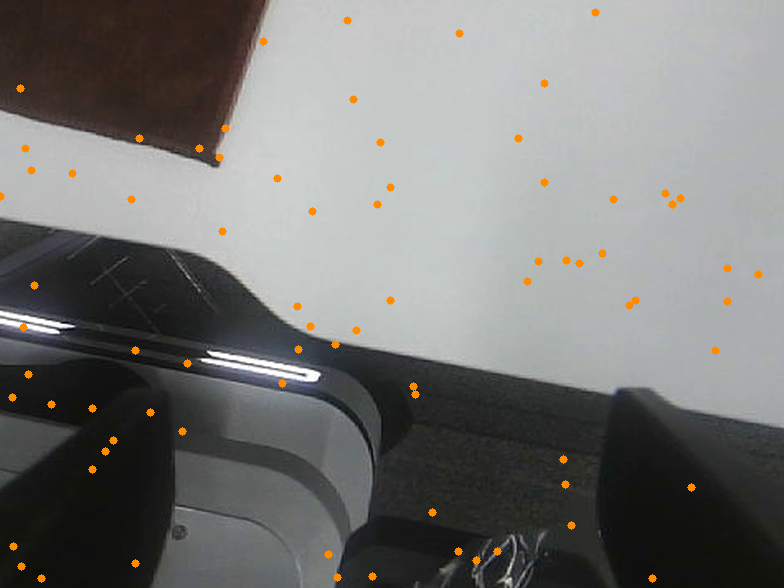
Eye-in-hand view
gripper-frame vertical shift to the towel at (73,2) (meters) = up by 0.041
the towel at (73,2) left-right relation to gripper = left
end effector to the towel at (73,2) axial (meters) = 0.241
